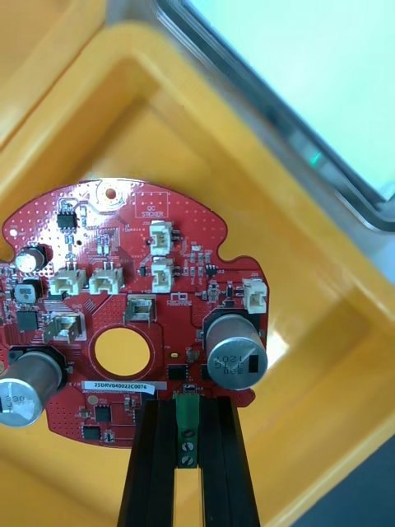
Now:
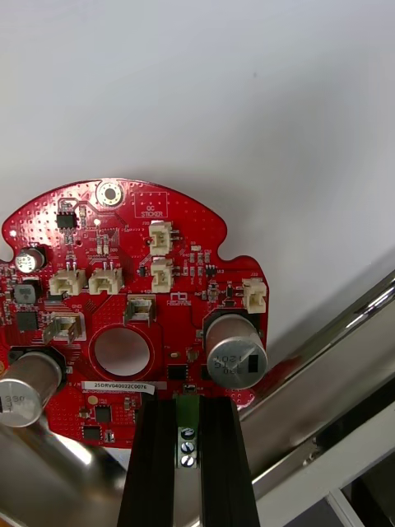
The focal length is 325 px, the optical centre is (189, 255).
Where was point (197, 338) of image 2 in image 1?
moved
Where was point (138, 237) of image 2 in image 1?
moved
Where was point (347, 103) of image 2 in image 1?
out of view
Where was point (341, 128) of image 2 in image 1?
out of view
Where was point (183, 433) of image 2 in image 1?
moved
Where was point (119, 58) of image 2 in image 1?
out of view
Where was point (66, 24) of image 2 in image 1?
out of view
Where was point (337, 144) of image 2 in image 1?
out of view
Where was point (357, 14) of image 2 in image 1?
out of view
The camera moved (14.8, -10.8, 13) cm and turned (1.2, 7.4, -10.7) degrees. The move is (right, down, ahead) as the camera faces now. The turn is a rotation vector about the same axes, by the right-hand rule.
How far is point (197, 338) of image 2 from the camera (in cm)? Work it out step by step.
In image 1: it moved, so can't triangulate
Depth by eye ≈ 10.4 cm
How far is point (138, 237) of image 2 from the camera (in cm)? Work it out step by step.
In image 1: it moved, so can't triangulate
Depth by eye ≈ 9.5 cm
